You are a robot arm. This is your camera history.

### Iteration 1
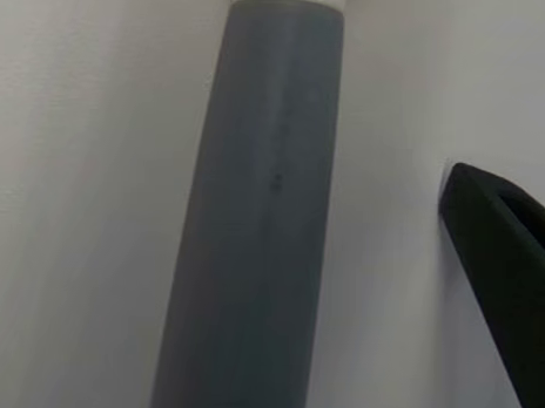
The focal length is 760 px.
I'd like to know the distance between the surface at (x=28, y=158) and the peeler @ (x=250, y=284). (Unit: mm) 43 mm.
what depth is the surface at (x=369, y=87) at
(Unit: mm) 135 mm.
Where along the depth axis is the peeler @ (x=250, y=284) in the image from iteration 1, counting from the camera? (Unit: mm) 113 mm.

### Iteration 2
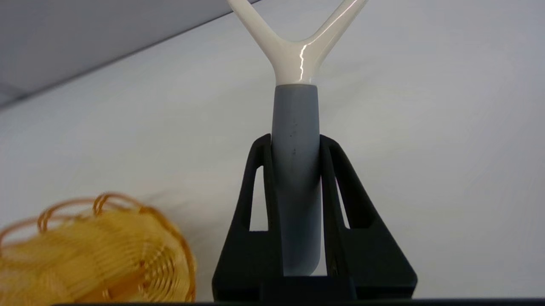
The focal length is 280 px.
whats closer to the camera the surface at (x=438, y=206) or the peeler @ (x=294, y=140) The peeler @ (x=294, y=140).
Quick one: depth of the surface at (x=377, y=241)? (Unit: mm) 73 mm.
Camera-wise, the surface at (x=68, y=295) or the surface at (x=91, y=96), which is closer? The surface at (x=68, y=295).
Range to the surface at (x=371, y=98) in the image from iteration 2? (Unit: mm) 230 mm.
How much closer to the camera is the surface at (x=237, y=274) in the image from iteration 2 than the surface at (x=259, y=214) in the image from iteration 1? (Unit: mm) 47 mm.
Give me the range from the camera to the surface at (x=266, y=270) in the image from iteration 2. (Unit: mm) 67 mm.
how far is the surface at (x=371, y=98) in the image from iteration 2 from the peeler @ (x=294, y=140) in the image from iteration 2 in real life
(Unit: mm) 147 mm.
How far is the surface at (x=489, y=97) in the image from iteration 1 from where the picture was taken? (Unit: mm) 139 mm.
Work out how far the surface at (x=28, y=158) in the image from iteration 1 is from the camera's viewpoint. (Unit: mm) 123 mm.
